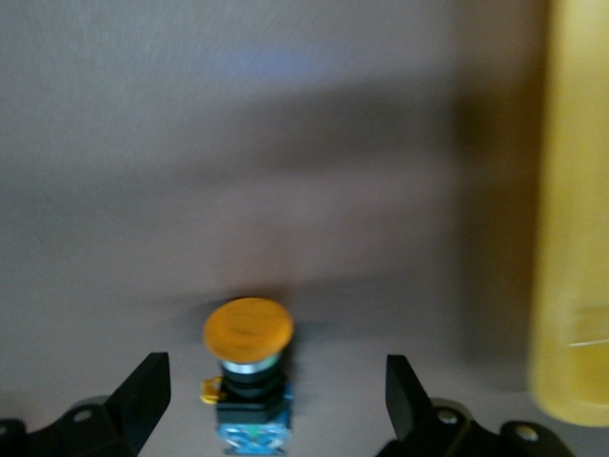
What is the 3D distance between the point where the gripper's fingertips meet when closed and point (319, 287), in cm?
3.8

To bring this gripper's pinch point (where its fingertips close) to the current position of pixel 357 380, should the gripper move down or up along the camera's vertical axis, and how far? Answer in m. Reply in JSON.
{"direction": "down", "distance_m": 0.020}

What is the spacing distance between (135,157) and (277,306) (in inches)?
3.45

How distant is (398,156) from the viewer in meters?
0.148

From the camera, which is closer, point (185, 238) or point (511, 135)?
point (511, 135)

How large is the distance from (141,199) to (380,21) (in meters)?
0.118

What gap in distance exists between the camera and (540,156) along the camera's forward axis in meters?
0.146

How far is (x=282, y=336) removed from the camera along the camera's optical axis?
156 millimetres

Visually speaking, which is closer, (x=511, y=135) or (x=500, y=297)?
(x=511, y=135)

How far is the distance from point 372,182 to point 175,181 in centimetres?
8.2

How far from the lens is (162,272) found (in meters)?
0.171

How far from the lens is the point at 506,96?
0.138 m

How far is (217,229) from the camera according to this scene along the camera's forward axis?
0.531 ft

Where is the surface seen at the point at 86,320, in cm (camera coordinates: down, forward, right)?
(4.5, 18.2, -11.0)

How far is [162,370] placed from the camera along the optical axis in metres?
0.143

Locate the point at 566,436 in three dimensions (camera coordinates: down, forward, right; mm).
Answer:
(118, 208, 148)

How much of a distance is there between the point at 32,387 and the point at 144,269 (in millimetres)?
105

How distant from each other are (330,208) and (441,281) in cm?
6.3

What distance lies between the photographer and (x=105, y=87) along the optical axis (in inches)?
5.50

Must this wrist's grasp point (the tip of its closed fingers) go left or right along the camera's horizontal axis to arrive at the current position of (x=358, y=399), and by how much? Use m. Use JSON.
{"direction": "right", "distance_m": 0.039}

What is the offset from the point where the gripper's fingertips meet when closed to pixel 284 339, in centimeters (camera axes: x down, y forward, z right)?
(-1.3, -0.8, 0.1)

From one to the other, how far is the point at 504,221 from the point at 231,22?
0.135m

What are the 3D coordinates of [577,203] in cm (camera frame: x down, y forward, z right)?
(-1.1, 15.3, 11.3)

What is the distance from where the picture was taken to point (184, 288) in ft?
0.571

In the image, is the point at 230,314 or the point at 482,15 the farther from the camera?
the point at 230,314
